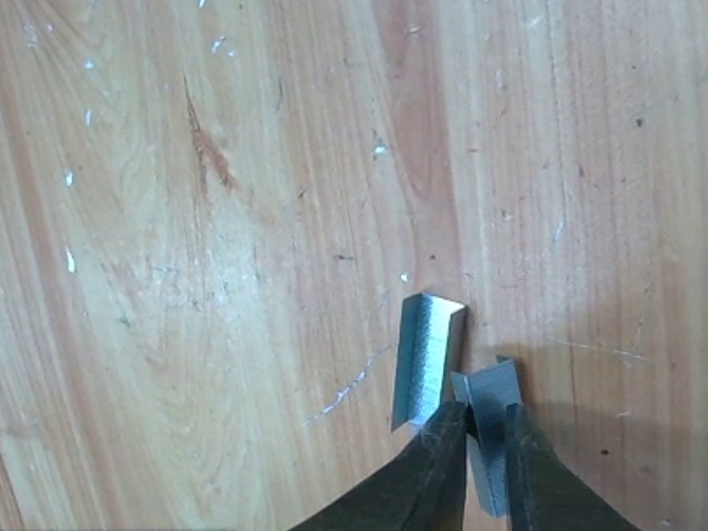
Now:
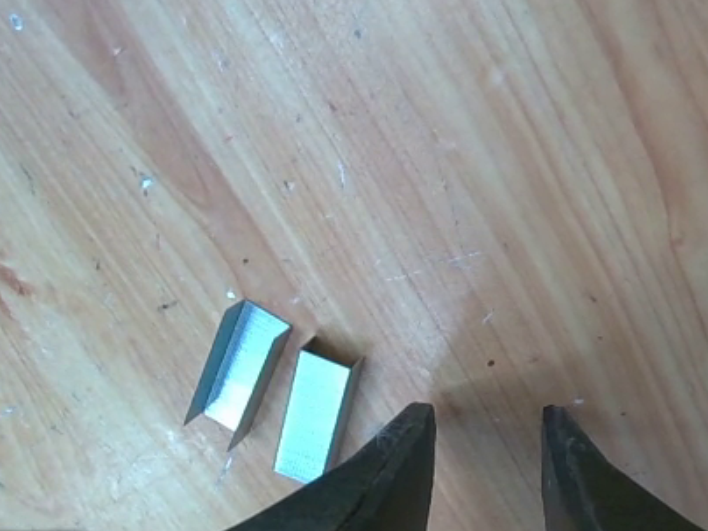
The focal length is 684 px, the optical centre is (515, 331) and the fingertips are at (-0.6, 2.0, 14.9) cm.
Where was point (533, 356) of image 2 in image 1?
[646, 467]
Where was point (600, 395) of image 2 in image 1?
[687, 527]
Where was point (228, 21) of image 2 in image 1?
[527, 54]
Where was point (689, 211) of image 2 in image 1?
out of view
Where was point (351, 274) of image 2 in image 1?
[520, 315]
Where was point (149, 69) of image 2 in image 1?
[434, 58]
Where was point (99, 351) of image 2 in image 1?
[265, 263]
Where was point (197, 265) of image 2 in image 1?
[388, 238]
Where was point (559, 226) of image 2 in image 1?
out of view
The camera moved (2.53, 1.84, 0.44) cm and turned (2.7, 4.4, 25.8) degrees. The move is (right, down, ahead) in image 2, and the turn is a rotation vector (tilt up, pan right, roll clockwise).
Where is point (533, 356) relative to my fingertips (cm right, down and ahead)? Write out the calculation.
Match in image 1: (646, 467)
Lens distortion: small
Corrected for the turn = (646, 467) rotated by (-2.7, -4.4, -25.8) degrees = (647, 439)
Disparity in x = 647 - 533 = 114 px
Pixels from centre = 647 - 515 = 132 px
Depth = (focal length · move right - pixels from centre · move ahead) / disparity = (684 · 2.53 - 132 · 0.44) / 114 = (1730.52 - 58.08) / 114 = 1672.44 / 114 = 14.7 cm
Right of the camera = (x - centre x) · depth / focal length = (533 - 515) · 14.7 / 684 = 0.4 cm
Down from the camera = (y - centre y) · depth / focal length = (356 - 331) · 14.7 / 684 = 0.5 cm
Offset = (right, down, depth) - fingertips = (0.4, 0.5, 14.7) - (-0.6, 2.0, 14.9) = (1.0, -1.5, -0.2) cm
Between the fingers? maybe
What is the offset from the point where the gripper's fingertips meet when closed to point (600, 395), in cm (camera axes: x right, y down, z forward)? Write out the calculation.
Match in image 1: (687, 527)
Lens distortion: small
Corrected for the turn = (687, 527) rotated by (-2.7, -4.4, -25.8) degrees = (710, 474)
Disparity in x = 710 - 600 = 110 px
Pixels from centre = 710 - 515 = 195 px
Depth = (focal length · move right - pixels from centre · move ahead) / disparity = (684 · 2.53 - 195 · 0.44) / 110 = (1730.52 - 85.8) / 110 = 1644.72 / 110 = 15.0 cm
Right of the camera = (x - centre x) · depth / focal length = (600 - 515) · 15.0 / 684 = 1.9 cm
Down from the camera = (y - centre y) · depth / focal length = (395 - 331) · 15.0 / 684 = 1.4 cm
Offset = (right, down, depth) - fingertips = (1.9, 1.4, 15.0) - (-0.6, 2.0, 14.9) = (2.5, -0.6, 0.1) cm
Between the fingers? maybe
